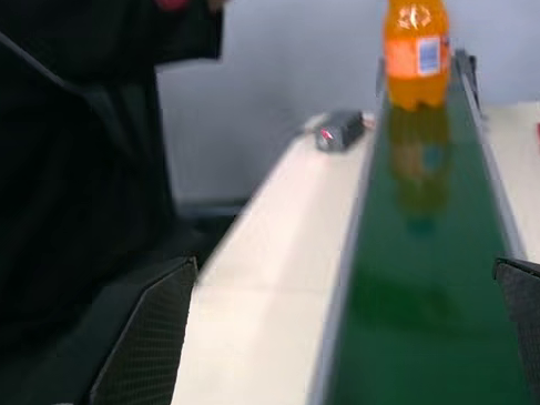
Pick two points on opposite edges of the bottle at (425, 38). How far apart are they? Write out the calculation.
True size ≈ 6.0 cm
Edge pixels: (384, 38), (448, 38)
Size in pixels = 448 - 384 = 64 px
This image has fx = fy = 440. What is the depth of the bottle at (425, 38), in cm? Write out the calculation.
Distance from the camera = focal length · true size / size in pixels = 440 · 6.0 / 64 = 41.2 cm
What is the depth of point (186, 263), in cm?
9.8
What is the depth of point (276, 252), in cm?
41.1
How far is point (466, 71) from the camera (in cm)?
52.8
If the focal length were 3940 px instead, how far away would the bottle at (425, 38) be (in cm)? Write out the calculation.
Distance from the camera = focal length · true size / size in pixels = 3940 · 6.0 / 64 = 369.4 cm
